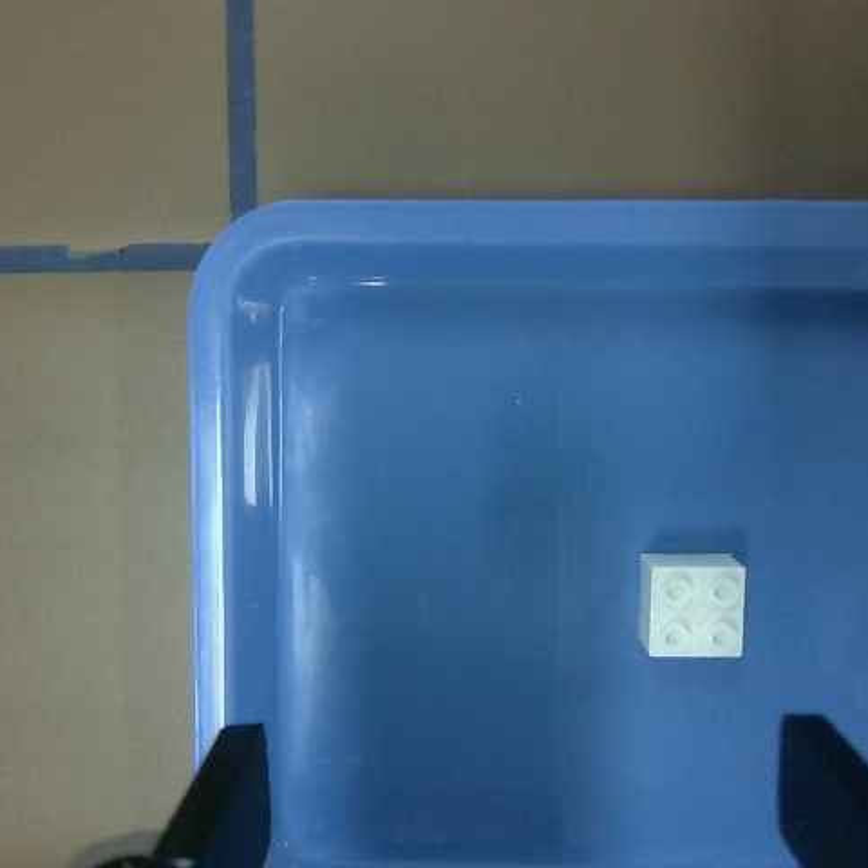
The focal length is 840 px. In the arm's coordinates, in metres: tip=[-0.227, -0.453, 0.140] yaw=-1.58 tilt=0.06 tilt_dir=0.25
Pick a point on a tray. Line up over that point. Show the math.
Tray: pixel (465, 405)
Spot straight below the gripper: (495, 573)
Gap right in the image ≈ -0.010 m
Gap up in the image ≈ 0.062 m
Image right, in the arm's axes = (cos(yaw), sin(yaw)) = (cos(-1.58), sin(-1.58)) = (-0.009, -1.000)
Image up, in the arm's axes = (-sin(yaw), cos(yaw)) = (1.000, -0.009)
Move = gap right * image right + gap up * image up = -0.010 * (-0.009, -1.000) + 0.062 * (1.000, -0.009) = (0.062, 0.009) m
New position = tip + move = (-0.227, -0.453) + (0.062, 0.009) = (-0.165, -0.444) m
Distance to move = sqrt(0.062^2 + 0.009^2) = 0.063 m
Lined up to begin with (within 0.02 m)? 0.063 >= 0.02, so no
